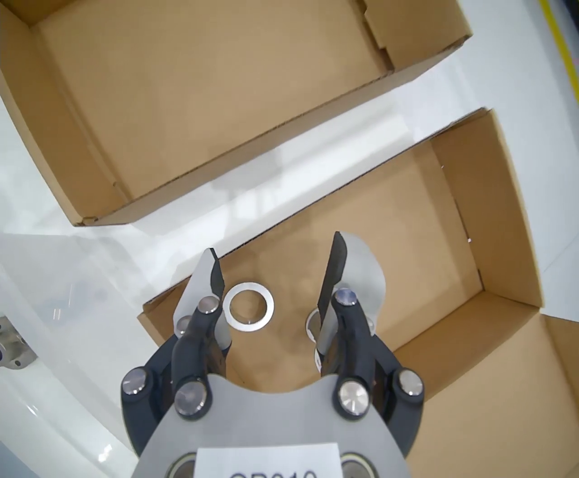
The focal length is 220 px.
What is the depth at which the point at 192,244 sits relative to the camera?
0.683 ft

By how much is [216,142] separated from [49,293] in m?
0.21

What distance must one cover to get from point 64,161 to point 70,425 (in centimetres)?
27.5

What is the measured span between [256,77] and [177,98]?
0.07 meters

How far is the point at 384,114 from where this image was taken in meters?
0.22

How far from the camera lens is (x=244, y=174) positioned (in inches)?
8.15

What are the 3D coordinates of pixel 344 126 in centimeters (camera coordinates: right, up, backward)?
(5.9, 11.1, -21.6)

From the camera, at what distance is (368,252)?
0.335ft

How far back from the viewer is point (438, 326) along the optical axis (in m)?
0.26

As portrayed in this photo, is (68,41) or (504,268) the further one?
(504,268)

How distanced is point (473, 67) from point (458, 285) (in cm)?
27.0

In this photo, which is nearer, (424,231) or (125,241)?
(125,241)

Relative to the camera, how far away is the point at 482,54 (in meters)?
0.24

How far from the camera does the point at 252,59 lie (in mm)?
193

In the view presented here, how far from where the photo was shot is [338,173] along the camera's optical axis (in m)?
0.22

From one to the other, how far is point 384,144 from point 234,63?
0.17 meters

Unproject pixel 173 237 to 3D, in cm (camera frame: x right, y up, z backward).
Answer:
(-10.5, 0.0, -20.5)

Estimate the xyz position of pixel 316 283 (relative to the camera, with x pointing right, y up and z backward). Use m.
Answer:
(0.032, -0.047, -0.229)

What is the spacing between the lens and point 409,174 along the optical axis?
230 mm

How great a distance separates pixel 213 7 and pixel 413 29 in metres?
0.18
